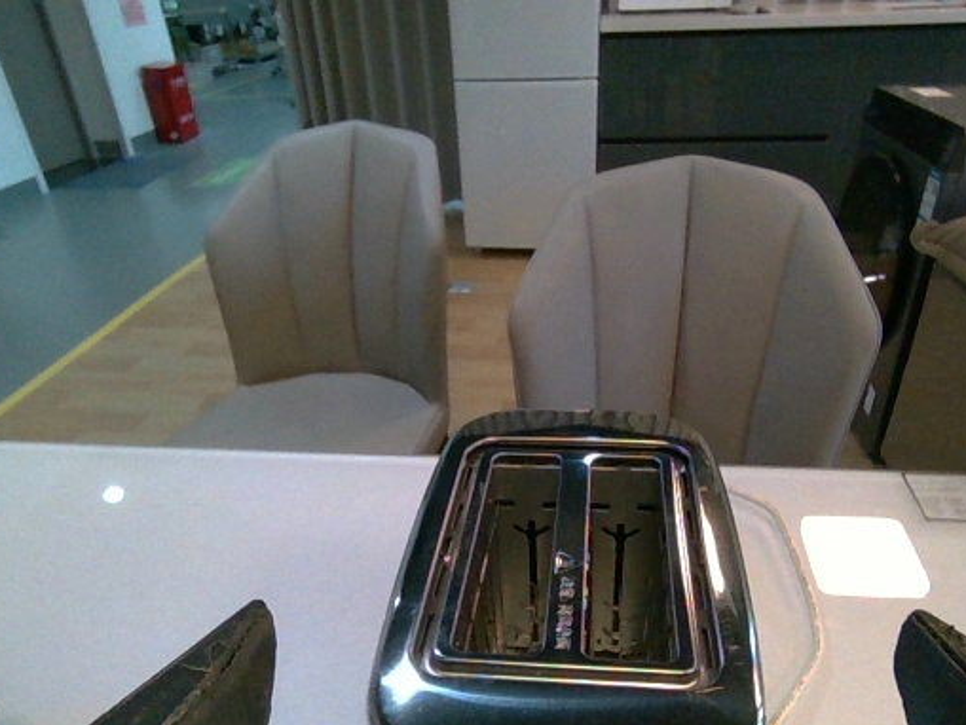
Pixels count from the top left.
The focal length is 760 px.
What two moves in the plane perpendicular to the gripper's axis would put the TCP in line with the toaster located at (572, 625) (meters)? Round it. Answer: 0.01 meters to the right, then 0.14 meters down.
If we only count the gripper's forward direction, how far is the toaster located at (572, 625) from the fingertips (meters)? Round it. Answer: ~0.16 meters.
